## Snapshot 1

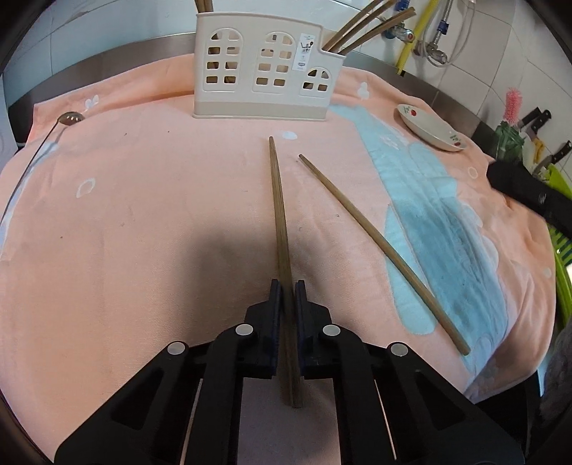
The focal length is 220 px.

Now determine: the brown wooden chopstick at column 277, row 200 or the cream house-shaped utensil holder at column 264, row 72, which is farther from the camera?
the cream house-shaped utensil holder
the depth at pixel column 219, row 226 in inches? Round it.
6 in
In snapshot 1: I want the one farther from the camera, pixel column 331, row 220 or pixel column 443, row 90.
pixel column 443, row 90
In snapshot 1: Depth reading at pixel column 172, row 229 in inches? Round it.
5 in
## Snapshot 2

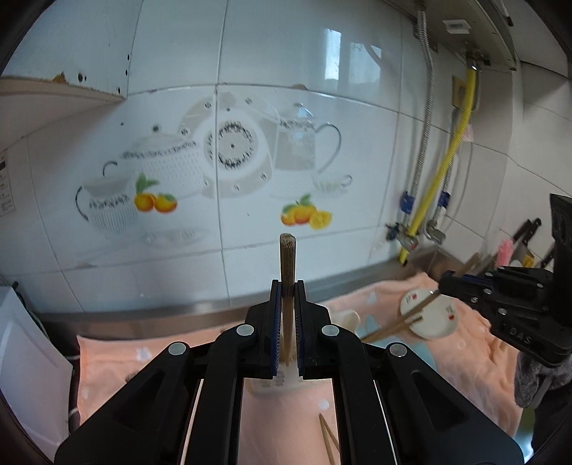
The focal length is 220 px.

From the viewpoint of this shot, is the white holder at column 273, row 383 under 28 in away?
yes
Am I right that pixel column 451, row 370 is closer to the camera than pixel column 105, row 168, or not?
no
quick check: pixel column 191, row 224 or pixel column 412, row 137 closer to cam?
pixel column 191, row 224
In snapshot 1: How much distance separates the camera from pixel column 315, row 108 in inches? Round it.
11 in
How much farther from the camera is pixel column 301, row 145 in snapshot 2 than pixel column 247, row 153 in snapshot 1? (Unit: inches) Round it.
4 in
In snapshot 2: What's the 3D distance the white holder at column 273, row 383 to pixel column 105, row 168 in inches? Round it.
16 in
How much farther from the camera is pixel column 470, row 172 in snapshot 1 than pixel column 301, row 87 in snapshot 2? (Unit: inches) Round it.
2 in
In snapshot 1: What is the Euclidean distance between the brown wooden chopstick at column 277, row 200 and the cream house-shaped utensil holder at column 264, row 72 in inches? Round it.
7 in
